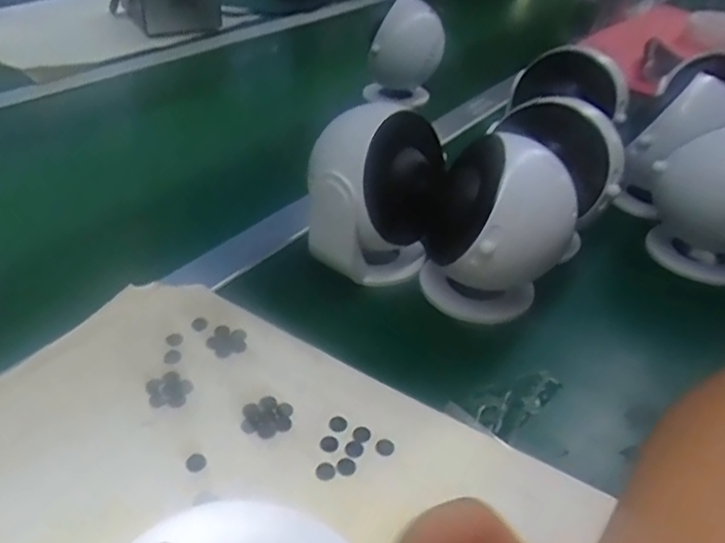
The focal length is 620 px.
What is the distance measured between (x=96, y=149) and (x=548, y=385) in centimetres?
154.0

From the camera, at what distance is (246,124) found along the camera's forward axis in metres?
1.900

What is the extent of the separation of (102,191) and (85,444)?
1505mm

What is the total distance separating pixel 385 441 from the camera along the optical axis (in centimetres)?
34.8

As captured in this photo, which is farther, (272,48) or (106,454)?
(272,48)

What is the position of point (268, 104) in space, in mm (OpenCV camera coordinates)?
(-286, -511, 1877)

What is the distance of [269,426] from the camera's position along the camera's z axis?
1.160ft

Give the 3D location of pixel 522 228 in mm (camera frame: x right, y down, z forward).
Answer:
(101, -27, 391)

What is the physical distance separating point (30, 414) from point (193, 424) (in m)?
0.092

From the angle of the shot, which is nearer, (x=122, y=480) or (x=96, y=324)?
(x=122, y=480)

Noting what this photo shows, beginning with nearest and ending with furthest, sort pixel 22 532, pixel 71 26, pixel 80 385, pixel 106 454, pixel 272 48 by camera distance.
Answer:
pixel 22 532 → pixel 106 454 → pixel 80 385 → pixel 71 26 → pixel 272 48

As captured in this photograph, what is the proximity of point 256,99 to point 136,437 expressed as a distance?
163.6cm

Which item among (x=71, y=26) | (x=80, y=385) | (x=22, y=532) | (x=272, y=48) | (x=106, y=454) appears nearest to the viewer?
(x=22, y=532)

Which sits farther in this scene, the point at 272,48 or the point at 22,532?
the point at 272,48

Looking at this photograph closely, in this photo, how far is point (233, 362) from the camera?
0.393 meters

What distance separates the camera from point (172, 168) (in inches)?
72.26

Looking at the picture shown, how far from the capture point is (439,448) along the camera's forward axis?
0.350m

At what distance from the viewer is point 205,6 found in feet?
3.273

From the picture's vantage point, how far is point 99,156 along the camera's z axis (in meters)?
1.652

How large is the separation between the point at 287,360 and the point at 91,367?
0.121 metres

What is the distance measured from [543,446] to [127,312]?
0.917ft

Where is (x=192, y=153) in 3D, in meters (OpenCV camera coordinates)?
(-0.519, -0.360, 1.869)

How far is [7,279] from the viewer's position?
1068mm
